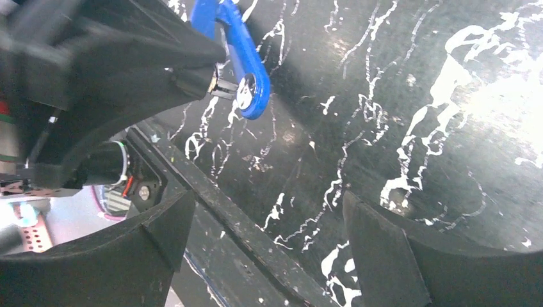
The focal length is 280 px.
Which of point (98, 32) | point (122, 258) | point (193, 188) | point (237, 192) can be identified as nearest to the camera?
point (122, 258)

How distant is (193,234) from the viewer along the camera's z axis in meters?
0.33

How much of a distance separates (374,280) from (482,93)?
0.14 m

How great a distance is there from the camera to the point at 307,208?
0.775ft

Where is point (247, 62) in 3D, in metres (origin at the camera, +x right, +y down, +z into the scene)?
(-0.019, -0.073, 0.216)

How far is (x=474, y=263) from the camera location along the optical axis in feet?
0.18

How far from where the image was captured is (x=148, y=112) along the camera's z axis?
172 millimetres

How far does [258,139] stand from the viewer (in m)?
0.27

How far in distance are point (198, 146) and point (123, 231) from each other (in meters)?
0.24

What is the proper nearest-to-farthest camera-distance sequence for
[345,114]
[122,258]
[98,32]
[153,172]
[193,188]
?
[122,258] → [98,32] → [345,114] → [193,188] → [153,172]

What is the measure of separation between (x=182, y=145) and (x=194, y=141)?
0.02 meters

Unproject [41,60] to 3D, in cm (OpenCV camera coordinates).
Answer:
(-7.6, -3.2, 9.1)

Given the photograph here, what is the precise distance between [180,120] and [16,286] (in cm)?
30.7

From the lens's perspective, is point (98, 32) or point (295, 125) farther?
point (295, 125)

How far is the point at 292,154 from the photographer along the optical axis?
0.804ft

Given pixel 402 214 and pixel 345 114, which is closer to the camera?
pixel 402 214

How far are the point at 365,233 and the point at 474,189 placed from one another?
0.10m

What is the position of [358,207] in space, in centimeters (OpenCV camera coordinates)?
(3.8, 2.2, 12.0)

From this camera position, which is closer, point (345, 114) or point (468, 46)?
point (468, 46)

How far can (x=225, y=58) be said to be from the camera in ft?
0.62

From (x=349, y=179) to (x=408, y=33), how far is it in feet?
0.36

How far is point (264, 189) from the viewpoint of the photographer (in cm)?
26.4

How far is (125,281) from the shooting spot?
82 millimetres
